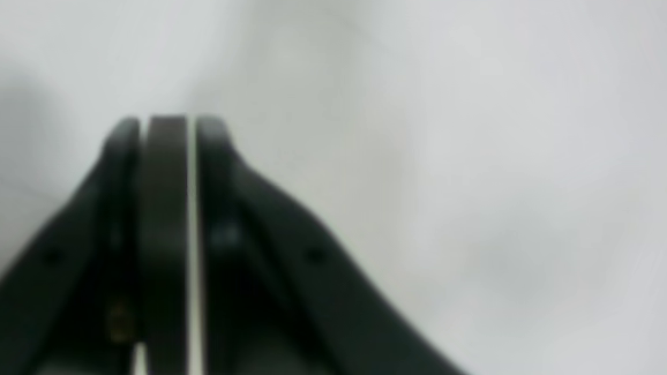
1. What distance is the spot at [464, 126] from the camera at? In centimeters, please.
21.1 cm
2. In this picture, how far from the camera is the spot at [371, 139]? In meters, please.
0.206 m
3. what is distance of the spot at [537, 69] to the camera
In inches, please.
8.6 in
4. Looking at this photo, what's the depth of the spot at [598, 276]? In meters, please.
0.213 m
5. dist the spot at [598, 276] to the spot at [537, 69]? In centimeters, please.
6.6 cm
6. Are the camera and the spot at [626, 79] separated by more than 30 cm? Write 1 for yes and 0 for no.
0
